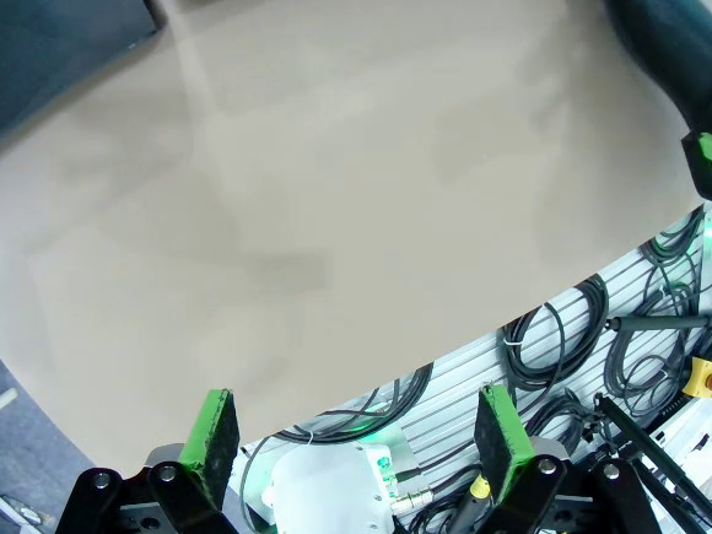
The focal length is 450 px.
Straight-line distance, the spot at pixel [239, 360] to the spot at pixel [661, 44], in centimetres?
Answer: 37.6
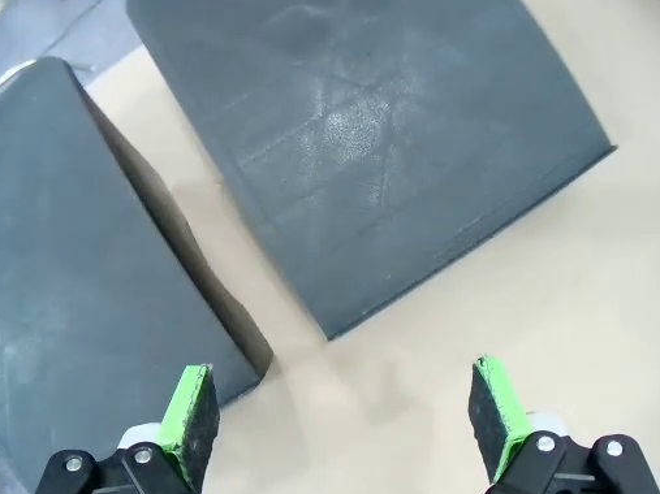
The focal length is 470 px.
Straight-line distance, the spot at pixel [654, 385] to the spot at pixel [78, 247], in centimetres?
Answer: 40.5
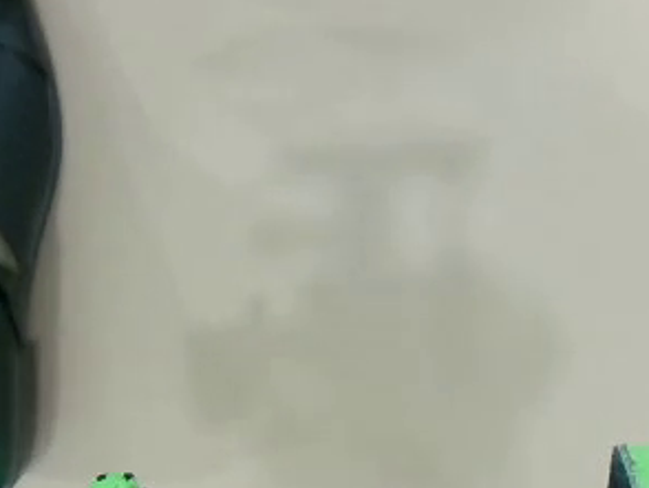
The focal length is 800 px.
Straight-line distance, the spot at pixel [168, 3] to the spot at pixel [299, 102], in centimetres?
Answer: 7.6
